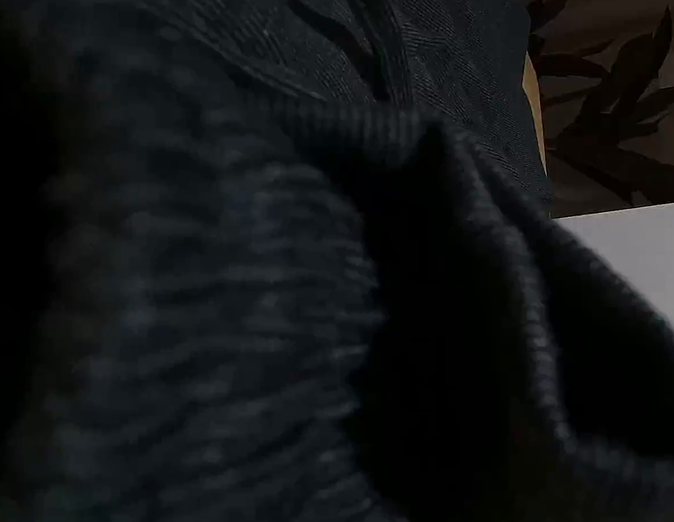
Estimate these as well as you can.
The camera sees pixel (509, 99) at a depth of 37 centimetres.
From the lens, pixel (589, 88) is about 109 centimetres away.
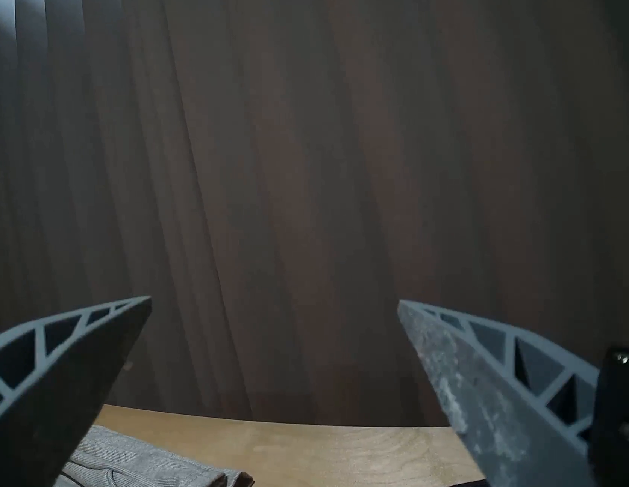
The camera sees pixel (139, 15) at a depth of 95 centimetres.
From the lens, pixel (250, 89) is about 90 centimetres away.
